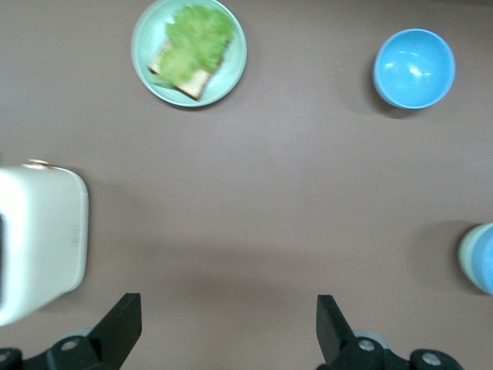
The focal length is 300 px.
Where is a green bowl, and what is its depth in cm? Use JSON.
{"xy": [464, 254], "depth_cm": 53.5}
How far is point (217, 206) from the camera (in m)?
0.562
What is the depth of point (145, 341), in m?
0.581
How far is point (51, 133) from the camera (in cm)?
56.0
